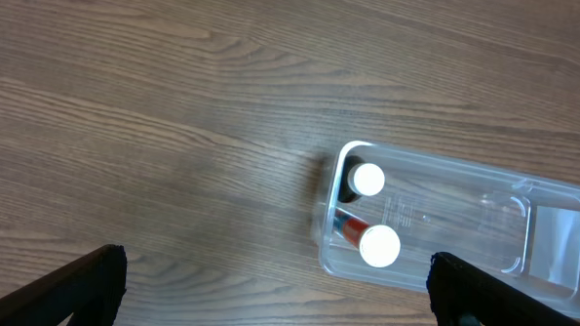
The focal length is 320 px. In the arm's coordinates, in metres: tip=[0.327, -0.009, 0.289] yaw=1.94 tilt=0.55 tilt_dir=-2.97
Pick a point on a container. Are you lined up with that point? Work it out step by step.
Container: pixel (494, 215)
Where the gripper would land: (244, 199)
Offset right in the picture ≈ 0.336 m
Offset up in the picture ≈ -0.021 m
Picture right, in the arm's axes = (cos(yaw), sin(yaw)) = (cos(1.94), sin(1.94)) = (-0.361, 0.933)
Picture up, in the arm's axes = (-sin(yaw), cos(yaw)) = (-0.933, -0.361)
Move = offset right · picture right + offset up · picture up = 0.336 · (-0.361, 0.933) + (-0.021) · (-0.933, -0.361) = (-0.102, 0.321) m
New position = tip + move = (0.327, -0.009) + (-0.102, 0.321) = (0.225, 0.312) m
Length of the move = √((-0.102)² + 0.321²) = 0.337 m
Lined up (within 0.02 m)? 0.337 ≥ 0.02, so no
